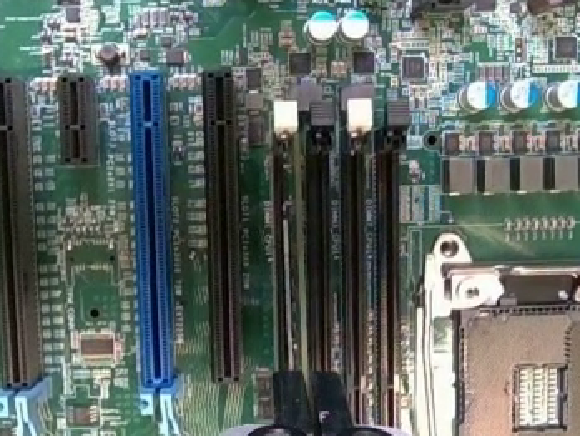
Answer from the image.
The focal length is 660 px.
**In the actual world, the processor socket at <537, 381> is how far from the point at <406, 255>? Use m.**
0.057 metres

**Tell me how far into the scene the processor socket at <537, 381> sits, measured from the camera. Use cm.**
20.3 centimetres

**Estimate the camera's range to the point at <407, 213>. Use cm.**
19.9 centimetres

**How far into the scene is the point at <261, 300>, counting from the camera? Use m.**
0.197 metres

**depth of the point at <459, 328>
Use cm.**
20.0 centimetres

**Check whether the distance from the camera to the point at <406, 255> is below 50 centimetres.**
yep

